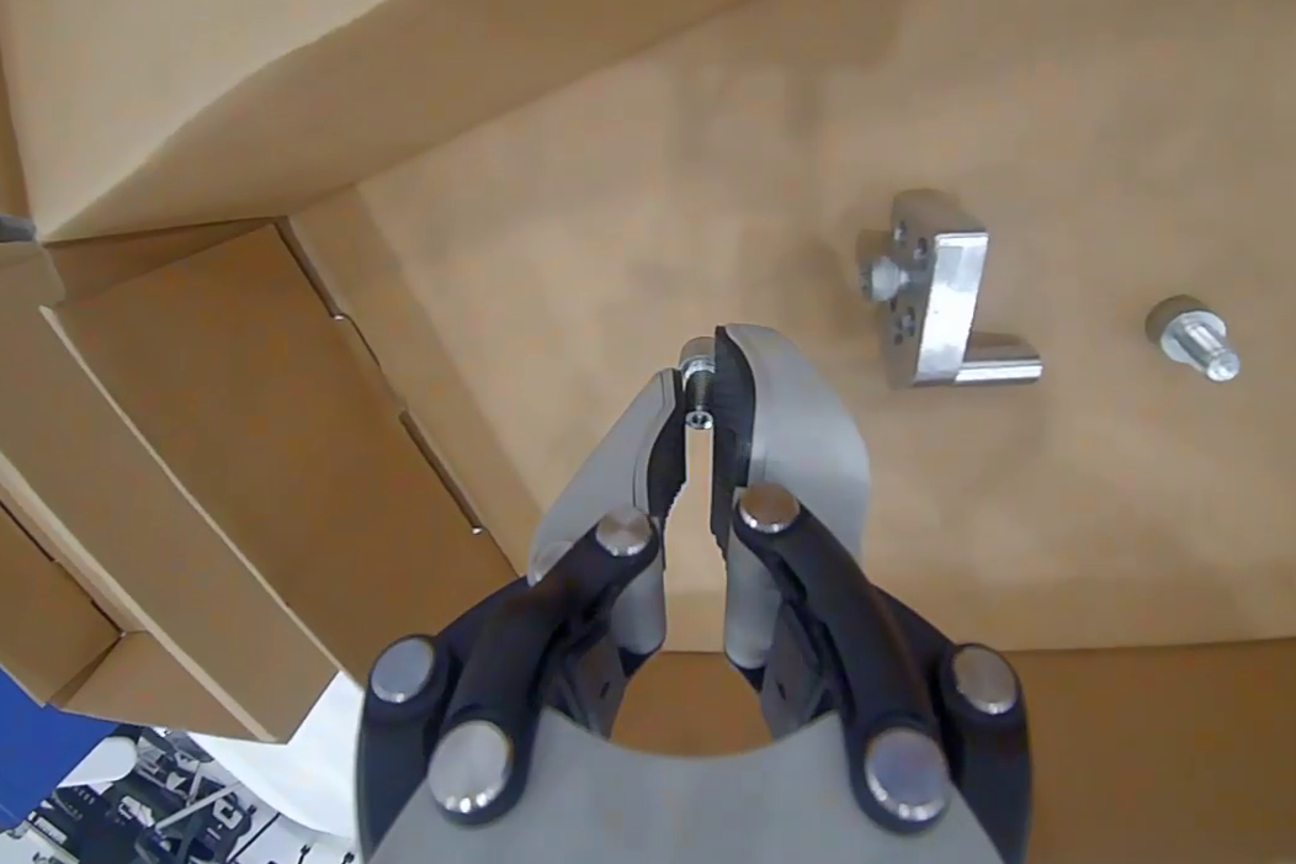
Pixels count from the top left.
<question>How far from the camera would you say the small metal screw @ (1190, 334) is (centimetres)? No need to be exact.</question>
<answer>About 12 centimetres.</answer>
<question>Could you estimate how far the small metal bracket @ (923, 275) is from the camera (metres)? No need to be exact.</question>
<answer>About 0.12 metres.</answer>
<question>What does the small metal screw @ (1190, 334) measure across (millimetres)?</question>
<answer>About 12 millimetres.</answer>
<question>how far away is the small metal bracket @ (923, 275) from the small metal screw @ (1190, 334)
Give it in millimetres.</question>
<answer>About 59 millimetres.</answer>
